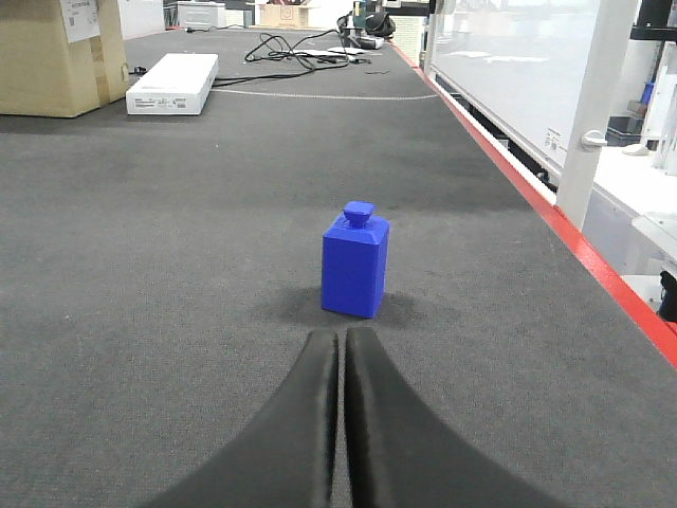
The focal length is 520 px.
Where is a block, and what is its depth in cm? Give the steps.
Pixel: (357, 261)
Edges: (349, 314), (359, 201)
Size in the image = sqrt((359 - 349)**2 + (314 - 201)**2) = 113 px
Physical size ~ 9.3 cm
Depth = focal length * physical size / size in the image = 520 * 9.3 / 113 = 42.8 cm
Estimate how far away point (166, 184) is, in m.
0.703
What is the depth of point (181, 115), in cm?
105.7
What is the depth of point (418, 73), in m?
1.709
